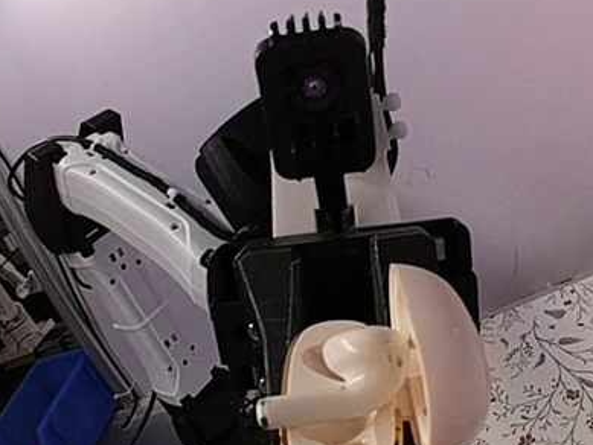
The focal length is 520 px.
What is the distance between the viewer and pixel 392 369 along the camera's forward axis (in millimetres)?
90

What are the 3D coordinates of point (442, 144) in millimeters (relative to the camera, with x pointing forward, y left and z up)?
(661, -192, 104)

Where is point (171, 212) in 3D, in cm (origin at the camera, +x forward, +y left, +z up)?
(36.5, 8.9, 0.7)

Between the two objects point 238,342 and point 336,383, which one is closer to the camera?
point 336,383

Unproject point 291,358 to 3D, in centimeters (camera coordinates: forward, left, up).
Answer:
(10.2, 0.1, -2.7)

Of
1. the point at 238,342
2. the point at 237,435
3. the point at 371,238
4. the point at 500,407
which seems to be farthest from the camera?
the point at 237,435

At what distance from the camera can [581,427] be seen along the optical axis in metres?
0.434

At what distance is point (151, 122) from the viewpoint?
0.676 meters

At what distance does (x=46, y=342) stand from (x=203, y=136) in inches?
37.05

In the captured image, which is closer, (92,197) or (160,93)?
(92,197)

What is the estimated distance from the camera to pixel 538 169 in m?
0.662

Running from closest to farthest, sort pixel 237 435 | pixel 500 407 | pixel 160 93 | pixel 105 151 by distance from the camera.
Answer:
pixel 105 151, pixel 500 407, pixel 237 435, pixel 160 93

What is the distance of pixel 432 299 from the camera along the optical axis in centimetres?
9.8

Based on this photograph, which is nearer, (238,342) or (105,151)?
(238,342)

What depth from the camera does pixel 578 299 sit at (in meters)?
0.607

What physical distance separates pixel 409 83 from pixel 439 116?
2.35 inches

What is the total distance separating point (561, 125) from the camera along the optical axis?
636 mm

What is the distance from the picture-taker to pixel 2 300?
4.126 ft

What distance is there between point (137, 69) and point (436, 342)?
25.53 inches

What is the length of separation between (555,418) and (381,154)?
0.420m

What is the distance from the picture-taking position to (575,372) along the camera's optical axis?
50.2 centimetres

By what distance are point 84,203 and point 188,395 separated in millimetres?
235

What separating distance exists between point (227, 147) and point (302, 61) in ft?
0.374
